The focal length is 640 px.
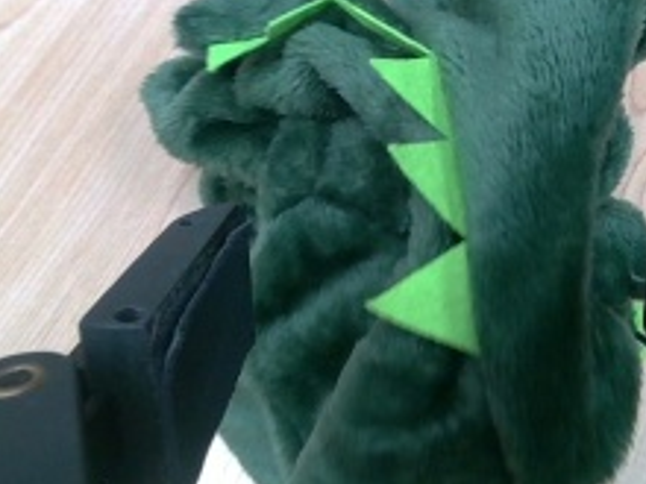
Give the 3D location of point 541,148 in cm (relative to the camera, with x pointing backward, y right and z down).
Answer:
(-9.2, 3.3, -1.4)

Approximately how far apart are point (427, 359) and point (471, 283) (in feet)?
0.049

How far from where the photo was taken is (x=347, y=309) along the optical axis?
0.482 ft

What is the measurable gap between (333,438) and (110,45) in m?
0.180

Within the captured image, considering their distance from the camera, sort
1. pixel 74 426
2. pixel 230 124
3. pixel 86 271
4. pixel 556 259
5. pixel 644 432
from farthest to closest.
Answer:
pixel 86 271 → pixel 644 432 → pixel 230 124 → pixel 556 259 → pixel 74 426

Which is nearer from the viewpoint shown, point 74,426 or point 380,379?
point 74,426

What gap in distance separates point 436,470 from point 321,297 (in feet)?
0.180

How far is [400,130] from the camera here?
11.0 centimetres

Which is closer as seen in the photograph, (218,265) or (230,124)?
(218,265)

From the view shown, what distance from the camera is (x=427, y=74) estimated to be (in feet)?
0.334

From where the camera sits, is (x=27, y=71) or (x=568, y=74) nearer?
(x=568, y=74)

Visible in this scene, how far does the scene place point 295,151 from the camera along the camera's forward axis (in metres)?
0.151

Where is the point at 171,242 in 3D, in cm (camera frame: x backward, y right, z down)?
(-9.1, -2.1, 0.0)

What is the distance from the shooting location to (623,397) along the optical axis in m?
0.090

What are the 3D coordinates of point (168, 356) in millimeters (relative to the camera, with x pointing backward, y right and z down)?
(-74, -17, 13)

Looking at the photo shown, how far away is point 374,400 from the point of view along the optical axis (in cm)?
10.8

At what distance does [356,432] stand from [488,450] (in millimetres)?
23

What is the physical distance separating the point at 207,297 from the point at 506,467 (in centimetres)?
5.6

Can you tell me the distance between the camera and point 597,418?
99 mm

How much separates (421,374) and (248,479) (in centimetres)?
12.0

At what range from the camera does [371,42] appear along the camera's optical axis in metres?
0.108

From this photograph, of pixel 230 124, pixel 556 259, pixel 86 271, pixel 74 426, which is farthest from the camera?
pixel 86 271

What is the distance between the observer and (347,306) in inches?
5.78
